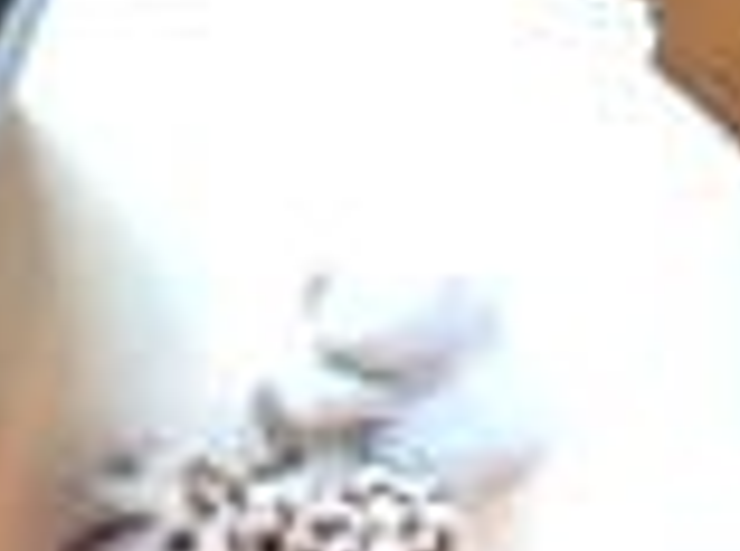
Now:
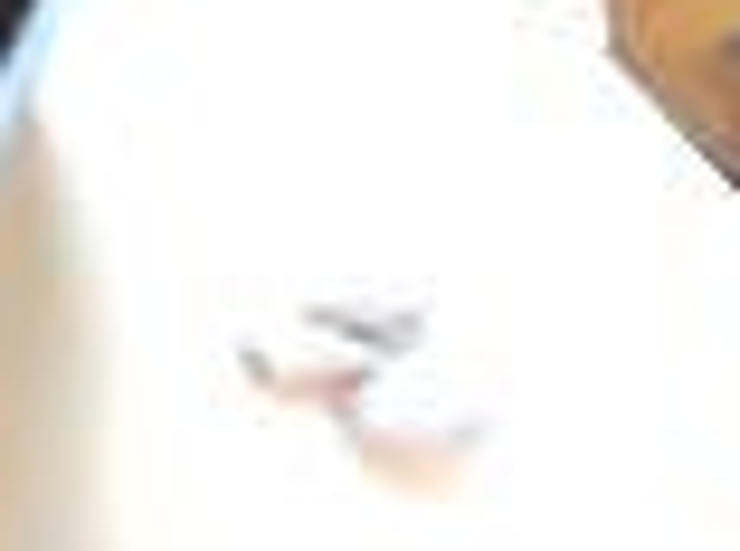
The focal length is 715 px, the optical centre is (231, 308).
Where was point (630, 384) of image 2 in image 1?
[680, 398]
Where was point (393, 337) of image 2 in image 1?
[416, 380]
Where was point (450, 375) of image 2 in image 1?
[486, 404]
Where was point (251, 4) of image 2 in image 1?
[273, 24]
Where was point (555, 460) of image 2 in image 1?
[600, 480]
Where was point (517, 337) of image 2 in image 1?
[558, 353]
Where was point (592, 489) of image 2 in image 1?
[641, 508]
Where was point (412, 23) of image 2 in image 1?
[441, 35]
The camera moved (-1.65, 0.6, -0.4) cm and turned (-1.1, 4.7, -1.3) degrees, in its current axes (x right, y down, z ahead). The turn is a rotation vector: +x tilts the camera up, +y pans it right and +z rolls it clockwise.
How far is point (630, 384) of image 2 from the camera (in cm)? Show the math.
Match in image 1: (680, 398)
Lens distortion: too large to triangulate
Estimated depth ≈ 50.5 cm
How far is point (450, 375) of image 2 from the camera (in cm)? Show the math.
Match in image 1: (486, 404)
Lens distortion: too large to triangulate
Estimated depth ≈ 36.9 cm
